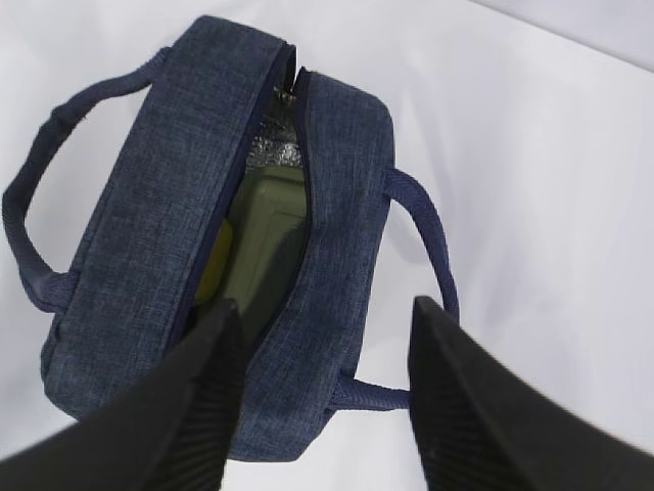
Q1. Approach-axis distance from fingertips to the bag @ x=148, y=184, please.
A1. About 0.129 meters, forward only.

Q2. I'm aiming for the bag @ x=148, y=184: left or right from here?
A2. Going by the photo, left.

